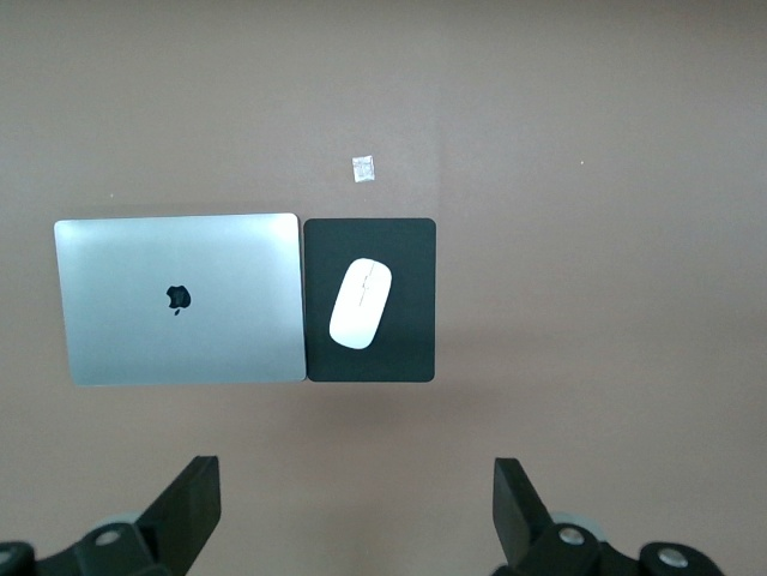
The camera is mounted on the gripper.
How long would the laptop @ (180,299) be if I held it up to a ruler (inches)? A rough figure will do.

around 12 in

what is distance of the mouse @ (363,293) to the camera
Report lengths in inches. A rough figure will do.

Around 22 in.

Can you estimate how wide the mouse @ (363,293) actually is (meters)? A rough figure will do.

0.06 m, roughly.

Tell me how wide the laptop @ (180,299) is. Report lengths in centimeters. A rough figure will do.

I'd estimate 21 cm.

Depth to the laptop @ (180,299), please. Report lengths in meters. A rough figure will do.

0.58 m.

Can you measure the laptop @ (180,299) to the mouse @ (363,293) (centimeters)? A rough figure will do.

They're about 23 cm apart.

